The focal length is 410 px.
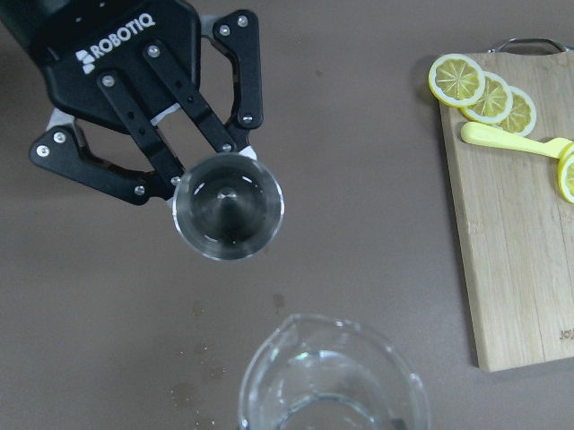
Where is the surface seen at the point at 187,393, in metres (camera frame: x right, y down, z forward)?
(-0.091, 0.163, 0.376)

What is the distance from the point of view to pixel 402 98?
1.444 feet

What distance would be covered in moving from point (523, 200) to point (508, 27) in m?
0.201

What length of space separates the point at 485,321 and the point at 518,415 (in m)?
0.110

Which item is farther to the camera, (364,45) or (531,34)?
(531,34)

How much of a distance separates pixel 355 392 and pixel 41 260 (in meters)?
0.308

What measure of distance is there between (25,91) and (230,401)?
34.1 cm

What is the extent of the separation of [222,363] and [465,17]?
448mm

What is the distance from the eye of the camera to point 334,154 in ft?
1.384

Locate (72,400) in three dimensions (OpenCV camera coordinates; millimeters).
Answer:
(-187, 163, 359)

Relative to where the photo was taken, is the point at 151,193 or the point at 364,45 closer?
the point at 151,193

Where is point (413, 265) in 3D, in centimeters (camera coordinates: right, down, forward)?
(12.8, 5.3, 42.3)

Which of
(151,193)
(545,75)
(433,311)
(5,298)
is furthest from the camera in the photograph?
(545,75)

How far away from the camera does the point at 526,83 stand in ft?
1.461

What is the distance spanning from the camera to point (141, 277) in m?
0.380

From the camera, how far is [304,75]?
42.6 cm

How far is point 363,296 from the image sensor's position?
411mm

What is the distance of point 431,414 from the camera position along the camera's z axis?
0.410 metres

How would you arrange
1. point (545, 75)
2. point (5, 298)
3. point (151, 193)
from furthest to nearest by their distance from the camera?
point (545, 75)
point (5, 298)
point (151, 193)

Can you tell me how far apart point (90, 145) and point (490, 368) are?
1.441 ft

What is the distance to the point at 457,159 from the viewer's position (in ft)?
1.392

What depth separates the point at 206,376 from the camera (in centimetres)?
38.0

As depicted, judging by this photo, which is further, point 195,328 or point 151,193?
point 195,328
